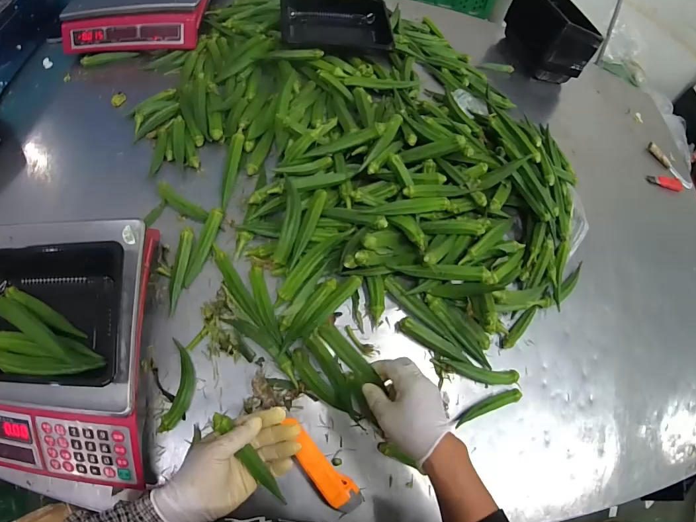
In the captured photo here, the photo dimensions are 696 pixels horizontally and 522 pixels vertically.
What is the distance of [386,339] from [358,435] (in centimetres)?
12.8

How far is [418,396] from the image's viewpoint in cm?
39.0

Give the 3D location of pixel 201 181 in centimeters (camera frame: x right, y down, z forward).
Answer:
(-21.2, -12.0, 56.1)

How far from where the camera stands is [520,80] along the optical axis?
85.6cm

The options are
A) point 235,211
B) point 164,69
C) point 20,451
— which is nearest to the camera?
point 20,451

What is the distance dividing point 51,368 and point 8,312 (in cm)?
8.4

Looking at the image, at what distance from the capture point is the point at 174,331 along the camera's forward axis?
1.561 feet

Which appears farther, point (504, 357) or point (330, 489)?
point (504, 357)

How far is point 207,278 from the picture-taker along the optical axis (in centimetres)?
50.8

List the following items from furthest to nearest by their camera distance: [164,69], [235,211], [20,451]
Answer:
[164,69], [235,211], [20,451]

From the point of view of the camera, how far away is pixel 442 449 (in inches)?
14.22

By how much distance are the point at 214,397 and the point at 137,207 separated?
0.963 feet

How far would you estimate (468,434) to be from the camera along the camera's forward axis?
0.504m

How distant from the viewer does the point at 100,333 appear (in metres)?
0.352

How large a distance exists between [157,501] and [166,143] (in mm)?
504

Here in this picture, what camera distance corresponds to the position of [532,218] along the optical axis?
625 millimetres

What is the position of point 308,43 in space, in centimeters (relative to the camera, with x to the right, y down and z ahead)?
(-5.5, -39.4, 65.9)

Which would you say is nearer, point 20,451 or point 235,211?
point 20,451

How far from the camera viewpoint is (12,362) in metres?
0.285

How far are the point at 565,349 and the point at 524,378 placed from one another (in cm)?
10.1

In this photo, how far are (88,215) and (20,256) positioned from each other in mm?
160

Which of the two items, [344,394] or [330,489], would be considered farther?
[344,394]

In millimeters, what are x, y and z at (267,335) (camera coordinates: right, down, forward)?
(-97, 91, 483)
